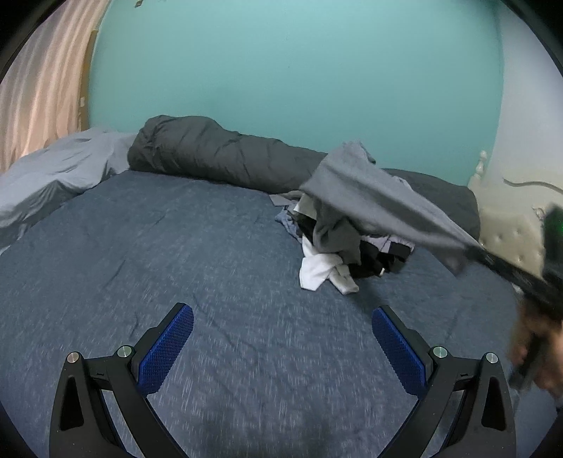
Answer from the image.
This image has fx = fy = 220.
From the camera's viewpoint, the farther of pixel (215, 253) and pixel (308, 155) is pixel (308, 155).
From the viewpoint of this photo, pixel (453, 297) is 0.536m away.
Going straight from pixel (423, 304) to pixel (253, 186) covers 0.721m.
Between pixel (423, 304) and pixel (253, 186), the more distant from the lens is pixel (253, 186).
